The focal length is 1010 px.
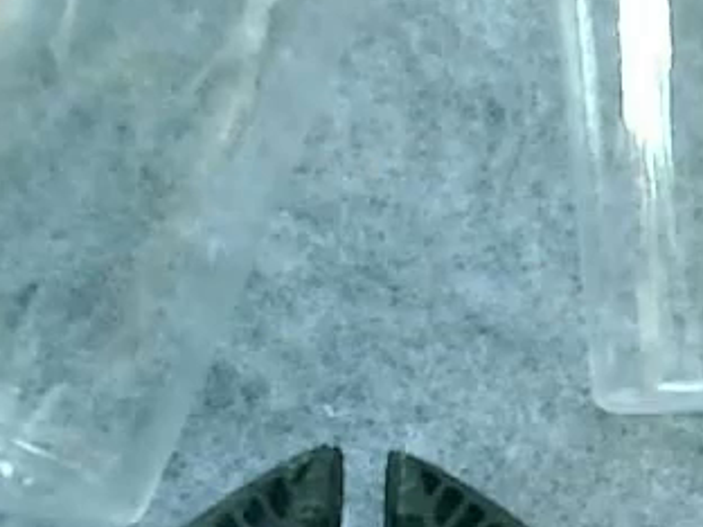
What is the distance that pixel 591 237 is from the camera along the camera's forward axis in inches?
5.42

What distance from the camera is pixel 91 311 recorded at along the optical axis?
0.133 m

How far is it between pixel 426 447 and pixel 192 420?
1.21 inches

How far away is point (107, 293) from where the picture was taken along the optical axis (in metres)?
0.133

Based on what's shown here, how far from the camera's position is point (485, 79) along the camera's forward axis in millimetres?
139

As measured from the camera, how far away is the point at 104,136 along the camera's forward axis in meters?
0.135

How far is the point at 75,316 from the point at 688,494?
84 millimetres

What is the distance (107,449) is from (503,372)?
5.2cm

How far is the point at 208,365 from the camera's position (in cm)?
13.3

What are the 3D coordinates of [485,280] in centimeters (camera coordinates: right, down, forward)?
(1.8, 0.2, 13.6)

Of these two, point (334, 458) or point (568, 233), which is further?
point (568, 233)

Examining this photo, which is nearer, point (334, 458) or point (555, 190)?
point (334, 458)

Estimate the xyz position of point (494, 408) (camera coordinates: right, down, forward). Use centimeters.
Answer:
(1.9, 1.9, 13.4)

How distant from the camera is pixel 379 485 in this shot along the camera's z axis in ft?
0.435

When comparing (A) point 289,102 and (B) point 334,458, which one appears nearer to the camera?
(B) point 334,458

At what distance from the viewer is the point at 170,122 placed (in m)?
0.136

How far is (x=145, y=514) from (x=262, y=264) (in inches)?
1.38

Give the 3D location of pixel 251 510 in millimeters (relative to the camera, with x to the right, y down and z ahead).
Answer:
(-11, 27, 110)

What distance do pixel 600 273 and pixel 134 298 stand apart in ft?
0.204

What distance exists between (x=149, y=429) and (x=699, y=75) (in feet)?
0.293

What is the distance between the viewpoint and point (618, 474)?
0.440 ft
